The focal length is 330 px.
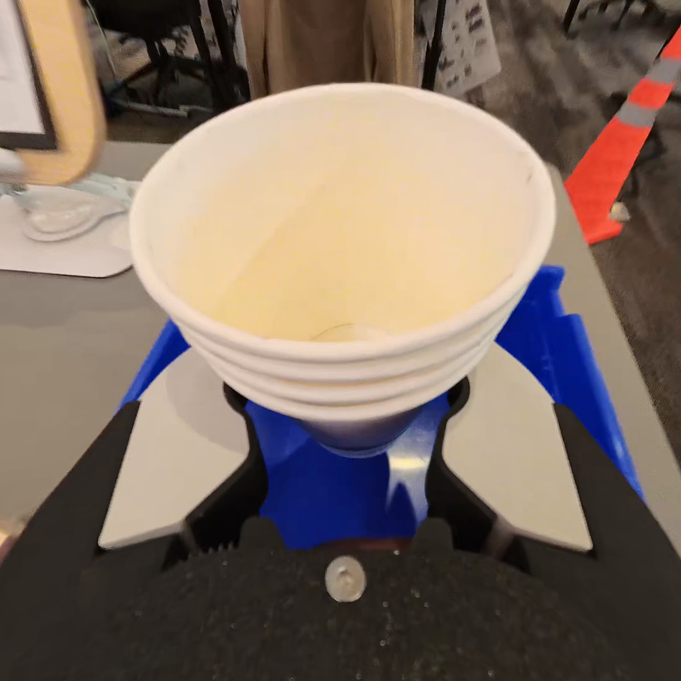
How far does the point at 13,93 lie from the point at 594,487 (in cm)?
35.6

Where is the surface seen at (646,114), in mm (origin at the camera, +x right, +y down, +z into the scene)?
(1013, -741, 1085)

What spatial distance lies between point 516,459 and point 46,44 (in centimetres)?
32.9

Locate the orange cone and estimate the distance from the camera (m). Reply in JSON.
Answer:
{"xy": [632, 131], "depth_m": 1.125}

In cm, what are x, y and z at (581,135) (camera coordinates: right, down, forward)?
(139.9, -118.2, 191.5)

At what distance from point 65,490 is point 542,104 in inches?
116.24

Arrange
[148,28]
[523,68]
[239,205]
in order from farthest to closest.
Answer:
1. [523,68]
2. [148,28]
3. [239,205]

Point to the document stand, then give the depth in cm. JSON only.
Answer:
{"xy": [38, 79], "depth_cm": 22.0}

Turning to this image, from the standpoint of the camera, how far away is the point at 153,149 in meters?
0.500

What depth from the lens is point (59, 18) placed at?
207mm

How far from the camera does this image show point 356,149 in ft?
0.339

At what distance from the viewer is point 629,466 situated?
0.407 feet

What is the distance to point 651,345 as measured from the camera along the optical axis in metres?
1.102

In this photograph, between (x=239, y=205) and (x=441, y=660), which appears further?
(x=239, y=205)

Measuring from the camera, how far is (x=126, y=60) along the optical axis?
2.750 meters

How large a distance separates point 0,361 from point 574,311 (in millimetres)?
507

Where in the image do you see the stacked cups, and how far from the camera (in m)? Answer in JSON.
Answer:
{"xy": [339, 229], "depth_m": 0.119}

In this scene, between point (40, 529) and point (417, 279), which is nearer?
point (40, 529)

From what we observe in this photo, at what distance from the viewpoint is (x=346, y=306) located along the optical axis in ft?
0.439

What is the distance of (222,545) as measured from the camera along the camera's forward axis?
0.069 meters
